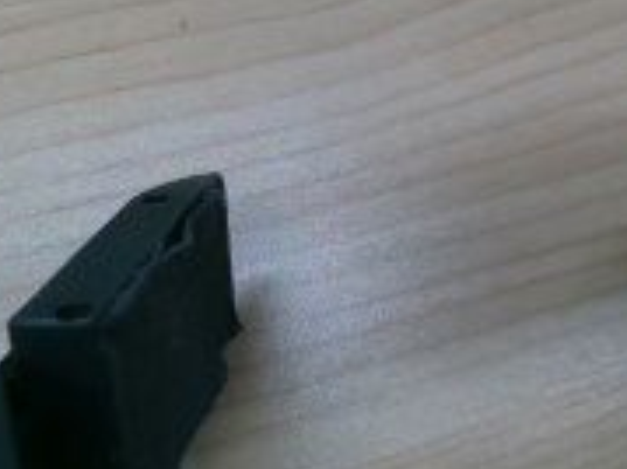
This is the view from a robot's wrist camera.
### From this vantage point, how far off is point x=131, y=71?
About 5.2 in from the camera.

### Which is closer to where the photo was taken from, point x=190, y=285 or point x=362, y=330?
Looks like point x=190, y=285.

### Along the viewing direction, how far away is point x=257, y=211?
4.6 in.

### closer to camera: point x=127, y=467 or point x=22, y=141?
It's point x=127, y=467.

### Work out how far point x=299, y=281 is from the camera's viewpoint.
Close to 4.4 in.

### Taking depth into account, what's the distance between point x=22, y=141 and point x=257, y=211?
It's about 1.6 in.

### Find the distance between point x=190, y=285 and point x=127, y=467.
Around 0.8 in, point to point.

